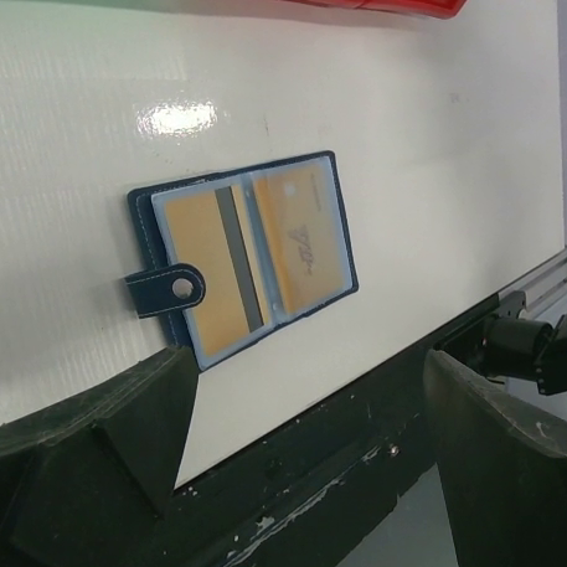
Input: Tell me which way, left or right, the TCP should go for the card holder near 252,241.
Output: Left, that's it.
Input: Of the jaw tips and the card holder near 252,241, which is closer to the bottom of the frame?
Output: The jaw tips are nearer the bottom of the frame than the card holder near 252,241.
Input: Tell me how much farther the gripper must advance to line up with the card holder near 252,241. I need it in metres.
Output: Looks like 0.125 metres.
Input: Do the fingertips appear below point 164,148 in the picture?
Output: Yes.
